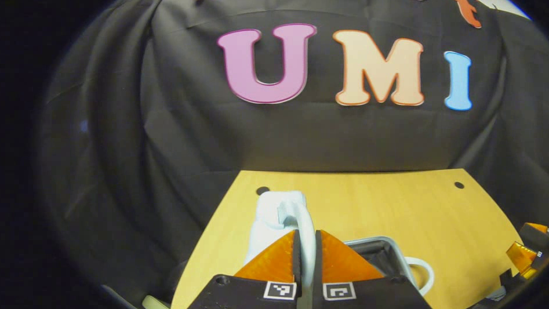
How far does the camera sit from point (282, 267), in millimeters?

Approximately 87 millimeters.

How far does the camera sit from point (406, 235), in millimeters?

Looks like 397 millimeters.

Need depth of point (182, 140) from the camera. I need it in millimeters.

805 millimeters from the camera.

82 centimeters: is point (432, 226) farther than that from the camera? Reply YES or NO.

NO

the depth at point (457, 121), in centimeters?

About 50.6 centimeters.

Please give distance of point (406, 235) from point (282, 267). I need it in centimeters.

I'd say 52.9 centimeters.

